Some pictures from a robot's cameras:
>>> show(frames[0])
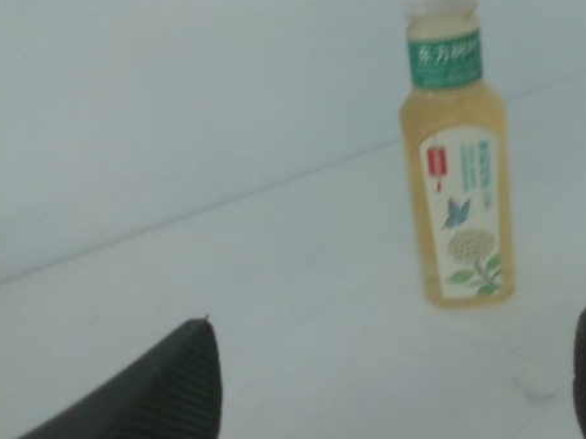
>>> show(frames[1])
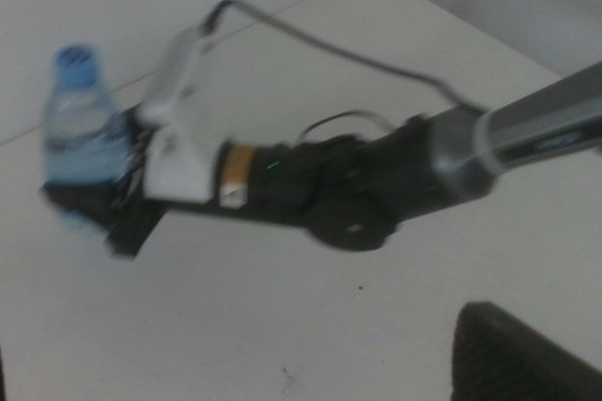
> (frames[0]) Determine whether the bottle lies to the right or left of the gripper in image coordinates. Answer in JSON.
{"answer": "right"}
